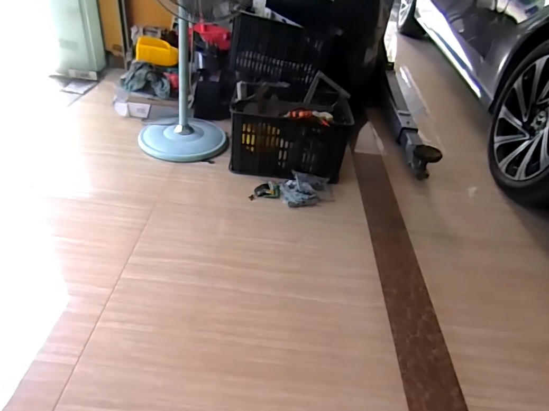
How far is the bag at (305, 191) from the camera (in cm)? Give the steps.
Edge pixels: (279, 188), (328, 189)
True size: about 20.4 cm
Size in pixels = sqrt((328 - 279)^2 + (189 - 188)^2) = 49 px
Focal length: about 380 px
Depth = focal length * true size / size in pixels = 380 * 20.4 / 49 = 158.2 cm
